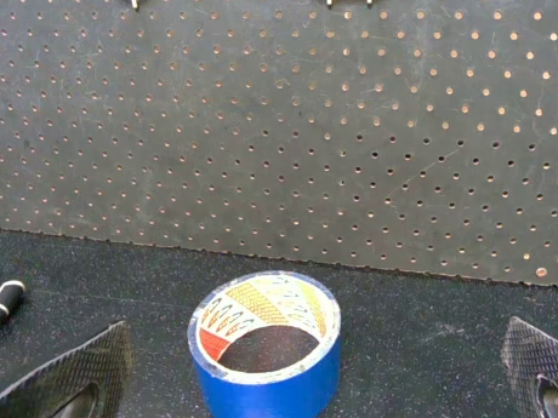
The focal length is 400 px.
Q: Going by the image alone, is the tape roll on the right or the left of the pegboard located at (450, 131)?
A: Left.
Q: Tell me whether the tape roll needs to go down or up in the image to reach the pegboard located at (450, 131).
A: Up.
